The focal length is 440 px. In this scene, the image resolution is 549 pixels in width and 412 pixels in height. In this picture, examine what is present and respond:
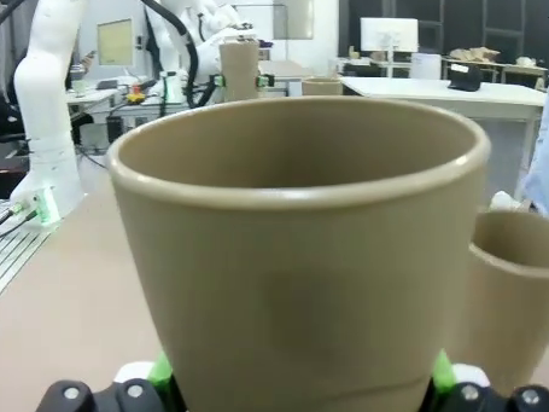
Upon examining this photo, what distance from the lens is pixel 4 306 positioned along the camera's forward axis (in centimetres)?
42.9

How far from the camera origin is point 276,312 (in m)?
0.06

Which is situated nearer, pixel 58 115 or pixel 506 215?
pixel 506 215

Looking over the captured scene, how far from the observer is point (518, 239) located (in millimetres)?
270

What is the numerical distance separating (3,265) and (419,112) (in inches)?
35.88

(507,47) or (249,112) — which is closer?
(249,112)

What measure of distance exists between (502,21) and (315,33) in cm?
310.9

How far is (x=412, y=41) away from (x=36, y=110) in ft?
16.31

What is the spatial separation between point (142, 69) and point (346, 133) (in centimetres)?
342.9

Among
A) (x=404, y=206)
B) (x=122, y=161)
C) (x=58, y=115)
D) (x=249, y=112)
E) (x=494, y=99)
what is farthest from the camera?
(x=494, y=99)

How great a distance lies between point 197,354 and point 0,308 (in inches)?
18.69

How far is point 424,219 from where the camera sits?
5.9 cm

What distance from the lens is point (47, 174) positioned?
0.90 metres

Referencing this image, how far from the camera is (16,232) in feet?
2.94

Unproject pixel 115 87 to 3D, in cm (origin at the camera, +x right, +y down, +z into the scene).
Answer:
(-110.2, -81.0, 277.0)

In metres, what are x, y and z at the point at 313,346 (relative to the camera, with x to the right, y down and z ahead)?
(0.006, 0.022, 0.065)

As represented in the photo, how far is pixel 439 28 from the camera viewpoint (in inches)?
227.63

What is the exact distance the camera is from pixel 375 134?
0.11 m

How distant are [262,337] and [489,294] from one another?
0.656 ft

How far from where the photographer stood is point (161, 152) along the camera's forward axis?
97 mm

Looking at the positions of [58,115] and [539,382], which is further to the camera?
[58,115]

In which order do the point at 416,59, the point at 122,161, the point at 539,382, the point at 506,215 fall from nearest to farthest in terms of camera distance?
the point at 122,161 → the point at 506,215 → the point at 539,382 → the point at 416,59

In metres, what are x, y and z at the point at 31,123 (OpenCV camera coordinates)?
(-0.533, -0.176, 0.835)
